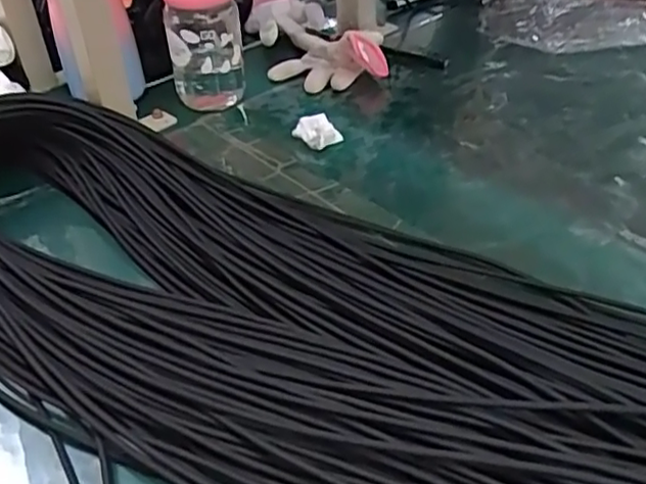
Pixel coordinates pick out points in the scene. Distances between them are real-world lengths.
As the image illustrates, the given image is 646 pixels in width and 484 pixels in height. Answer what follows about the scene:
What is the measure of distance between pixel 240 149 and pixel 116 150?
0.122 meters

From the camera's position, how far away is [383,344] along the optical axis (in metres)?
0.375

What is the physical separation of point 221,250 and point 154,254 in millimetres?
59

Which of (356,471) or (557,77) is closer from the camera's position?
(356,471)

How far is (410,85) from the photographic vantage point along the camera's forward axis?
72.6cm

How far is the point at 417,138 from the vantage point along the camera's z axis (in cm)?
61.8

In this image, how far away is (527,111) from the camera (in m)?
0.662

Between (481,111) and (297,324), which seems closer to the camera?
(297,324)

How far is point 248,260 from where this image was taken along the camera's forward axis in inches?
17.45

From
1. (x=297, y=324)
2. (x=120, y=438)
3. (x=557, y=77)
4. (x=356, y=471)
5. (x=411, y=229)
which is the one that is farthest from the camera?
(x=557, y=77)

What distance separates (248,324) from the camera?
0.398 meters

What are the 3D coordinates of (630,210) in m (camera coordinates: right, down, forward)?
(0.247, -0.025, 0.523)

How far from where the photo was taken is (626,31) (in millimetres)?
754

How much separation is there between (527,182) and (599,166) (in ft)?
0.216

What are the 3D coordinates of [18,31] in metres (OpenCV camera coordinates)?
(-0.313, -0.218, 0.663)

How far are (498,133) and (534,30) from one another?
26.1 centimetres

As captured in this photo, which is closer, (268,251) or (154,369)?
(154,369)

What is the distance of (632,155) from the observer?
0.588m

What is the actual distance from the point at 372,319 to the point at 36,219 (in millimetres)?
310

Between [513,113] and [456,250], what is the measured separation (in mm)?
247

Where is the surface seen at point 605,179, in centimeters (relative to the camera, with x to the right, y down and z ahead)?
(24.2, -5.4, 55.5)

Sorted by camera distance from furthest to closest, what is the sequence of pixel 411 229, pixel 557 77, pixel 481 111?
pixel 557 77
pixel 481 111
pixel 411 229

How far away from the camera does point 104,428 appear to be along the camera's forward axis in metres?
0.358
